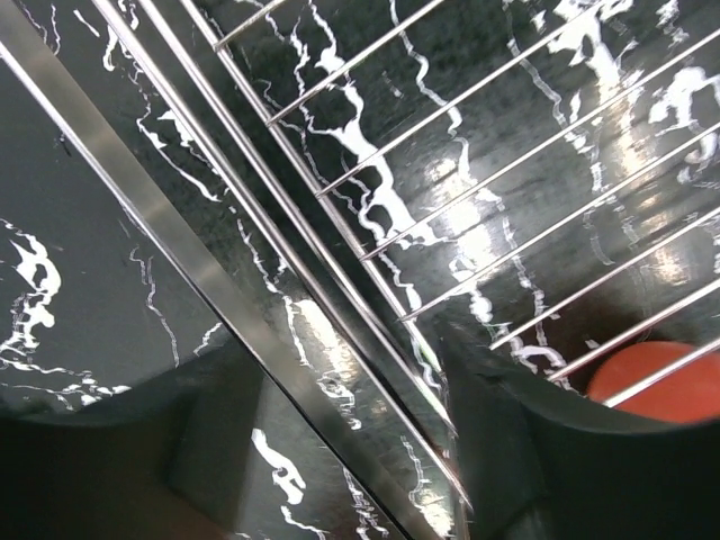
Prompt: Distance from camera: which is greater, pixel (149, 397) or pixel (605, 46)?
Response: pixel (605, 46)

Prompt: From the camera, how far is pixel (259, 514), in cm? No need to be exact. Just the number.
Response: 23

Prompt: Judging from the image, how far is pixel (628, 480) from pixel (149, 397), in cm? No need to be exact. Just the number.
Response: 8

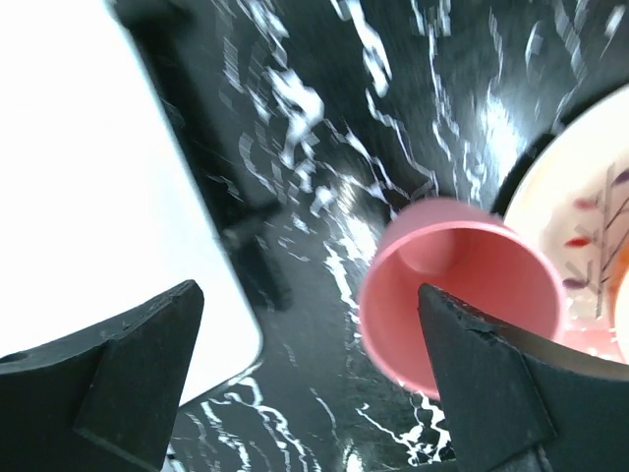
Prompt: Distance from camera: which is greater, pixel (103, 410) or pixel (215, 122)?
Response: pixel (215, 122)

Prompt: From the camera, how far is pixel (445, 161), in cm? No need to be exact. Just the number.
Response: 23

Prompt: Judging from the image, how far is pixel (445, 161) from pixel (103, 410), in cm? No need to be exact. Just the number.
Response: 22

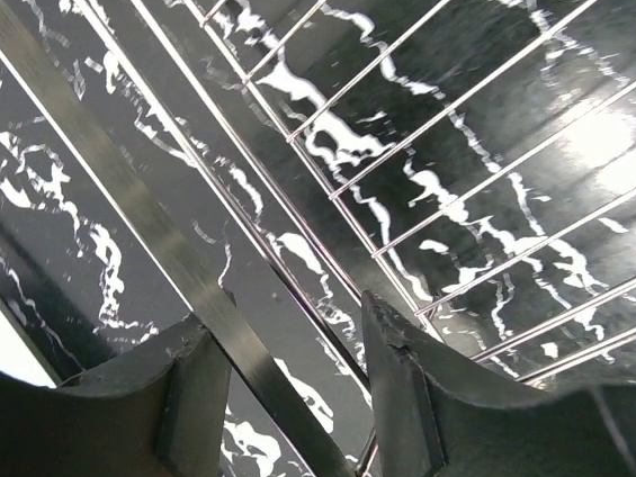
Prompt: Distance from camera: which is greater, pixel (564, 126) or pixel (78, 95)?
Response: pixel (78, 95)

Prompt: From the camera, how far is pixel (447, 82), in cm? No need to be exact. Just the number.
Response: 18

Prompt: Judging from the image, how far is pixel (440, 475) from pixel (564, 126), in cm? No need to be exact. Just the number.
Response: 15

